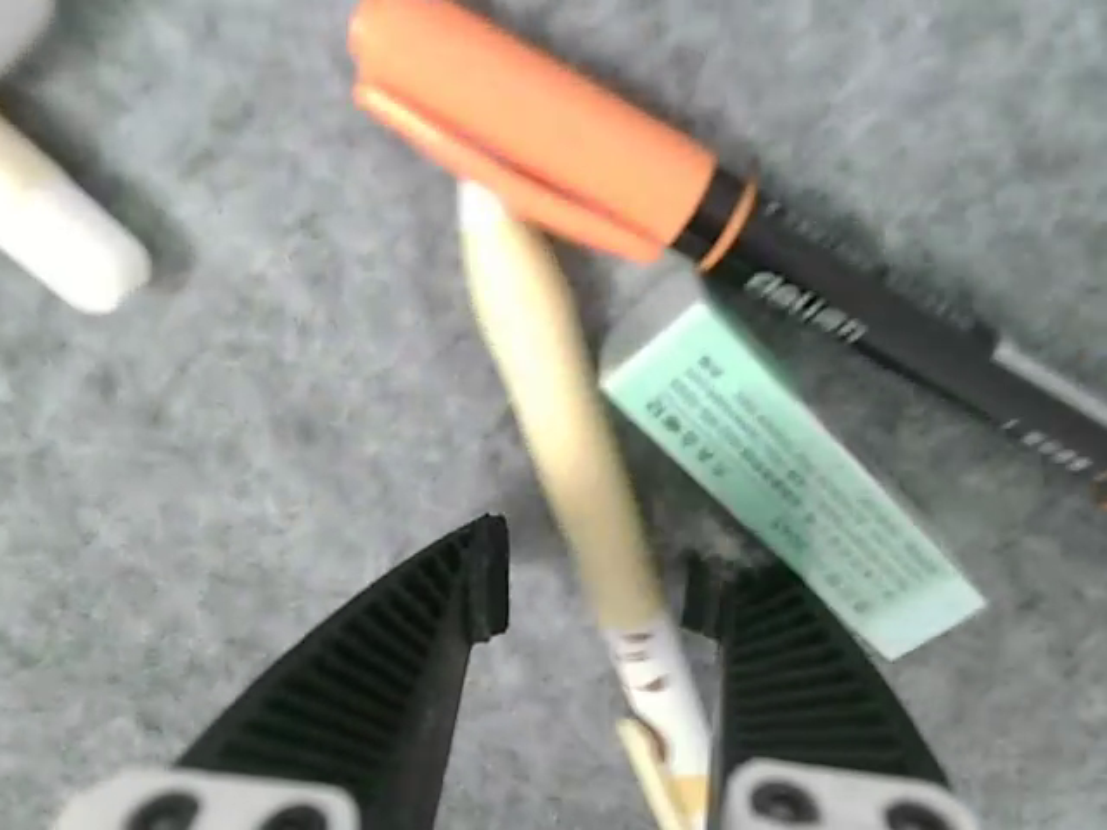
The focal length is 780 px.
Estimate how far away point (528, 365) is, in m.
0.102
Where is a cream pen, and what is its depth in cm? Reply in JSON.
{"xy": [556, 415], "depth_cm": 10.4}
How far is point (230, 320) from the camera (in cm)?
11.1
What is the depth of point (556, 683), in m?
0.139
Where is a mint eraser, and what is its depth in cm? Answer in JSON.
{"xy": [786, 478], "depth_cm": 10.1}
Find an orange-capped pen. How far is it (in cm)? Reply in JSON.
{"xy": [537, 130], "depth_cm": 8.6}
